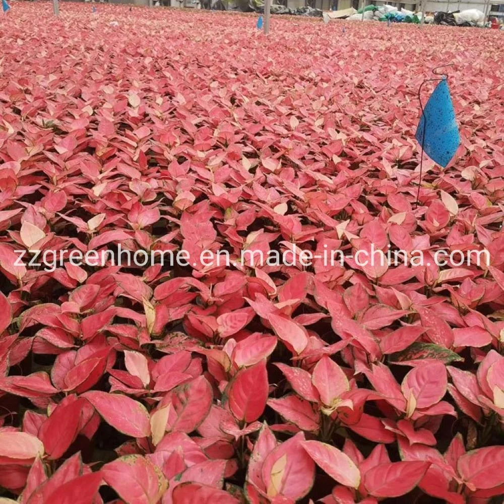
depth to the green leaf at pixel 425,354 ... 139 centimetres.
depth to point 150,343 ... 141 centimetres.
depth to the blue sticky trap at pixel 439,126 ... 184 centimetres.
depth to the red leaf at pixel 121,413 ... 124 centimetres.
depth to point 451,305 ... 152 centimetres.
depth to point 393,401 ... 126 centimetres.
the blue sticky trap at pixel 439,126 / the green leaf at pixel 425,354 distance ... 69 centimetres.
